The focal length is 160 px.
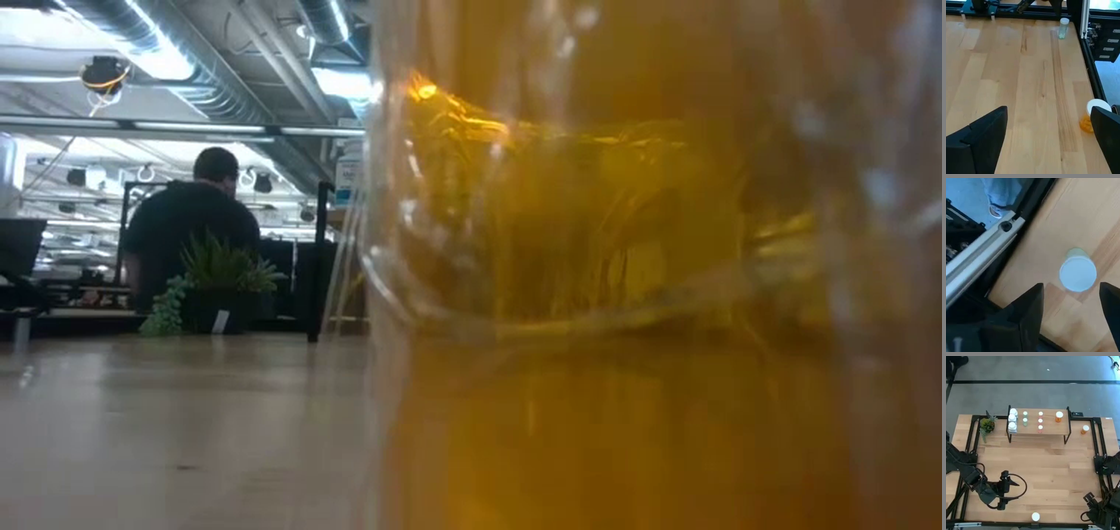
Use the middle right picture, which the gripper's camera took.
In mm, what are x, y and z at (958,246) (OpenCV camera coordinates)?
(-131, -33, 304)

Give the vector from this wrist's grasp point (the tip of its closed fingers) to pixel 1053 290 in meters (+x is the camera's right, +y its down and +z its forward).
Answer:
(-0.002, 0.012, 0.078)

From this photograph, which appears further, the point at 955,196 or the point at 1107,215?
the point at 955,196

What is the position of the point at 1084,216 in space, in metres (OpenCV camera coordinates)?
(0.054, -0.051, 0.158)

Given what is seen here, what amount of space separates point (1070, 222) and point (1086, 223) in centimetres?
1.7

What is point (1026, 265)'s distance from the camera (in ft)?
0.62

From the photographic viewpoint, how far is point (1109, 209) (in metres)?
0.15

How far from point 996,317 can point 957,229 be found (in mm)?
271

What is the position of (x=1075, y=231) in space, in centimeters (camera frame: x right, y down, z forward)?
(4.5, -3.6, 16.4)

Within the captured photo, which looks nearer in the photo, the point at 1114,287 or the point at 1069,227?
the point at 1114,287

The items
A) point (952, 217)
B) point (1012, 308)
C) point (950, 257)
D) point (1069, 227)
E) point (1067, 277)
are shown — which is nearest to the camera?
point (1012, 308)

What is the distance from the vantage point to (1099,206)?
0.15m

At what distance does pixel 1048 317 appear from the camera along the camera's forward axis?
0.643ft

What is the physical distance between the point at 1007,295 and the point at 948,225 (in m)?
0.17

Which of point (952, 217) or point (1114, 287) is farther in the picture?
point (952, 217)

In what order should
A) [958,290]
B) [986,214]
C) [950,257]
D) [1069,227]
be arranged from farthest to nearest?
[986,214] > [950,257] > [1069,227] > [958,290]

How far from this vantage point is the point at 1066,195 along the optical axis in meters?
0.16

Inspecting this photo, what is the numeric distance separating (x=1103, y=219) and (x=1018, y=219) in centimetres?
8.9

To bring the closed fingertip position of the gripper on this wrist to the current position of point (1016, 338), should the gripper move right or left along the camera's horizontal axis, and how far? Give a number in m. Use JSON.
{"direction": "left", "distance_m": 0.032}

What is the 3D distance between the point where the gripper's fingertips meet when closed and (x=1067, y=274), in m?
0.01

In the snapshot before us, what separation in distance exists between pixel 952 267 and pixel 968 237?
0.658ft

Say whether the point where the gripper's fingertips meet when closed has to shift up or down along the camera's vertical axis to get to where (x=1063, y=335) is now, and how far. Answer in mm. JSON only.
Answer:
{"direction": "down", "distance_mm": 72}

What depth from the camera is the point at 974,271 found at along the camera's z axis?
14.3 cm

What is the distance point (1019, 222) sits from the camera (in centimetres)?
16.8

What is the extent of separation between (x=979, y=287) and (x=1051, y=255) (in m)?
0.10

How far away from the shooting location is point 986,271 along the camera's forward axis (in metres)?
0.19

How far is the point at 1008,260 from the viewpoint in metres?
0.19
